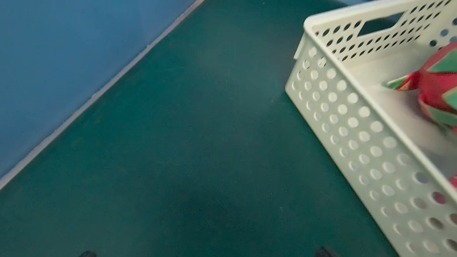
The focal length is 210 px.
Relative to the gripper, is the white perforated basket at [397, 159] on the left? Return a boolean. false
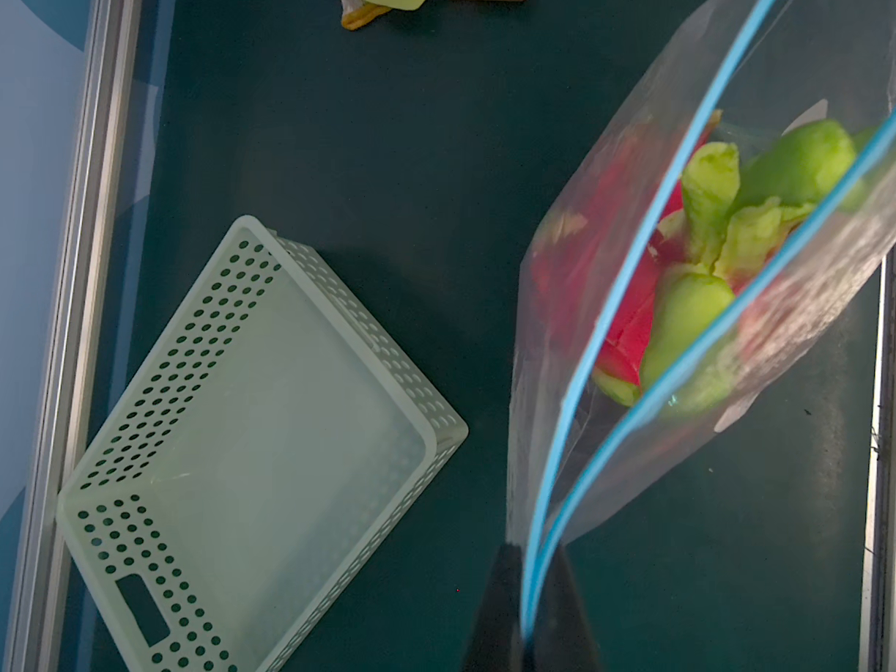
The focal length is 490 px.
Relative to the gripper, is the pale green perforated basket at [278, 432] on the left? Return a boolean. true
